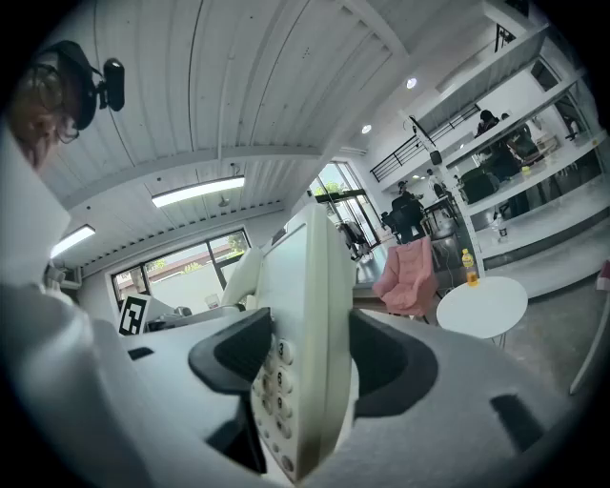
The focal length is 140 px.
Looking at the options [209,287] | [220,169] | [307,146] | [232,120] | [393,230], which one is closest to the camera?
[232,120]

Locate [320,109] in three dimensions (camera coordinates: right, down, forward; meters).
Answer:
(0.186, -1.756, 1.527)

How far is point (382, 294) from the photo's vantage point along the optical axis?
1.503 metres

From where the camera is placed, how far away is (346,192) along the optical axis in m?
6.090

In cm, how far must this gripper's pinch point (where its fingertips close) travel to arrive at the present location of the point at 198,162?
199.2

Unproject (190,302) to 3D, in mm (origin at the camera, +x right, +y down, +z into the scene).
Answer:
(-2629, 1403, 2581)

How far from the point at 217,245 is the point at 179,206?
1.418 m

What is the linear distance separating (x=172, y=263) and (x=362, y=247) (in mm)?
5508

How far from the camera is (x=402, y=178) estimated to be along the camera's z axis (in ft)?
20.062

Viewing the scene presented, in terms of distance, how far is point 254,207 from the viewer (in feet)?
11.536

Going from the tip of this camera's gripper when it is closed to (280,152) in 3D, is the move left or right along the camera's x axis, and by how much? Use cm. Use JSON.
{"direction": "left", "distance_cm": 37.8}

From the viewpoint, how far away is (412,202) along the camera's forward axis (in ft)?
6.403

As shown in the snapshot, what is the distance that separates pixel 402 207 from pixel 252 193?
2.860 metres

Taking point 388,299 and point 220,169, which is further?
point 220,169

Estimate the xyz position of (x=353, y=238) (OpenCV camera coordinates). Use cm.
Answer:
(151.4, -5.7, 458.0)

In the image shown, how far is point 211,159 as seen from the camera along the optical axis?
140.0 cm

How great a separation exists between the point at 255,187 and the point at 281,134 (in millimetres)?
1247

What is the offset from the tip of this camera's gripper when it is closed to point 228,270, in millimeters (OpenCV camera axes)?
(-1871, 659, 3060)

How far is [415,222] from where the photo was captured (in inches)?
78.16

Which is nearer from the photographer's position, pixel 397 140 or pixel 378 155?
pixel 397 140

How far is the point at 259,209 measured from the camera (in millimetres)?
3582

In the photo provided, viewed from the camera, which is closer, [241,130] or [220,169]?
[241,130]

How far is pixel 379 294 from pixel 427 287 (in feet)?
1.737

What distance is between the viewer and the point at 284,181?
3011 mm

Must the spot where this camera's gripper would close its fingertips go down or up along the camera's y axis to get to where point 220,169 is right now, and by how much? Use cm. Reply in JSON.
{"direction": "up", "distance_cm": 109.4}

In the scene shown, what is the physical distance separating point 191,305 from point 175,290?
1.638 ft

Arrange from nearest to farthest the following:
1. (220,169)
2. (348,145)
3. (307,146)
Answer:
(220,169) < (307,146) < (348,145)
